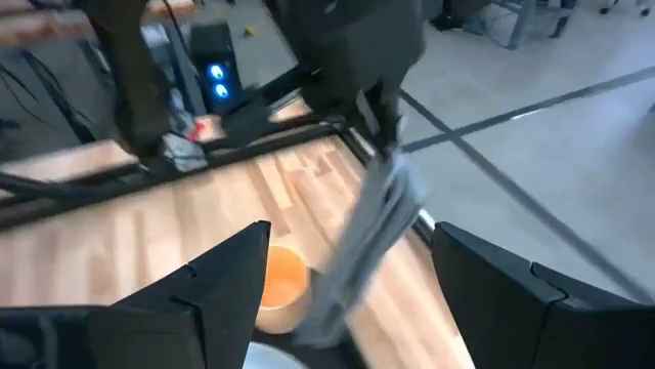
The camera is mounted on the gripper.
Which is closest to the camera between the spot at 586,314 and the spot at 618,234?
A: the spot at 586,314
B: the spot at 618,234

A

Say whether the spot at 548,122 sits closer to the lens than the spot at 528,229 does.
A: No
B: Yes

A

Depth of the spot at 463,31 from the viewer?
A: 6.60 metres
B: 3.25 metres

B

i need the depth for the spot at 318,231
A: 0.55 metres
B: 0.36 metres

A

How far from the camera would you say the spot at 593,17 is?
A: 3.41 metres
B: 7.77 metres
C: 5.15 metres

A

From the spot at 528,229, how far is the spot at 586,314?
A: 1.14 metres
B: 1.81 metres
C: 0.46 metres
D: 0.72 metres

B

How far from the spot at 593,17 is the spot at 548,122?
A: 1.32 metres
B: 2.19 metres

B

